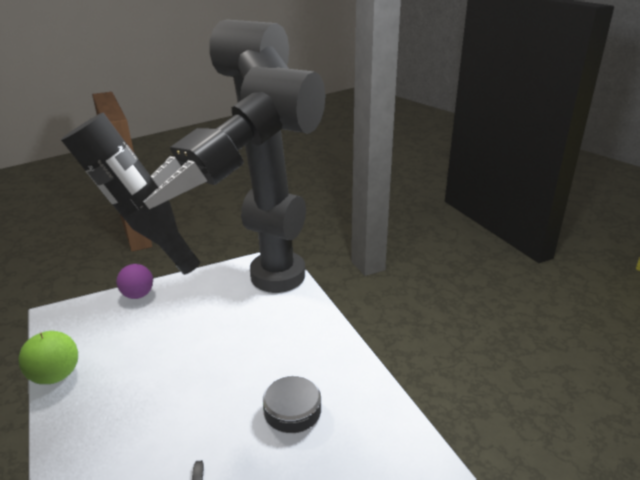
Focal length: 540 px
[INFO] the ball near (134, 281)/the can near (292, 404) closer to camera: the can
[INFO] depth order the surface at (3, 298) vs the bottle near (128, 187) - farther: the surface at (3, 298)
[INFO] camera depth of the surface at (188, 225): 2.77 metres
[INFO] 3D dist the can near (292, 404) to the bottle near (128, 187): 0.37 metres
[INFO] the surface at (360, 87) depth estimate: 2.01 metres
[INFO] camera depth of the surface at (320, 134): 3.93 metres
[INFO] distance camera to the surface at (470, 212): 2.77 metres
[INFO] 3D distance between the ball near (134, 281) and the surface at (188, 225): 1.80 metres
